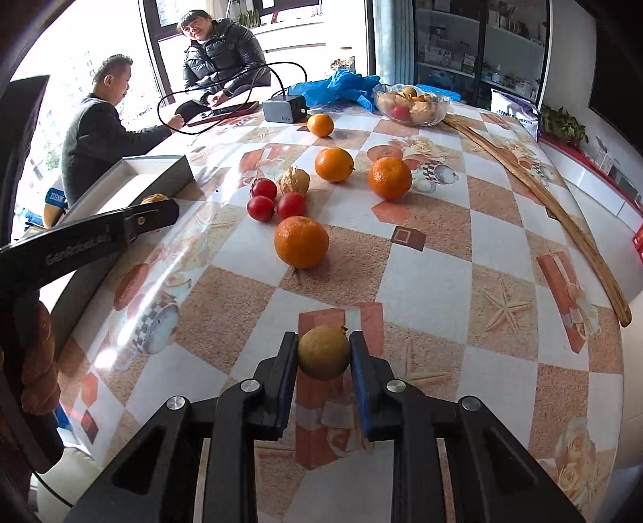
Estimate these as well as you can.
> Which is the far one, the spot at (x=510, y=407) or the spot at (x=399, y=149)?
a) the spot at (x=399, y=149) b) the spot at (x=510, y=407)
a
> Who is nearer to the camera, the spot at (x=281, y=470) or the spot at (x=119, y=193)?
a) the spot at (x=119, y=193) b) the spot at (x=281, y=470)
b
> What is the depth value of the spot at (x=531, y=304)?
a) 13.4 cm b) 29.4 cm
a
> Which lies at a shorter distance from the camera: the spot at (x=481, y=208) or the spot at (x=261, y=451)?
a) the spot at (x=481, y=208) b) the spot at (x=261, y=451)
b
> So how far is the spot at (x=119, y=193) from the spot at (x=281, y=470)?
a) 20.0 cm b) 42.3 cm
b
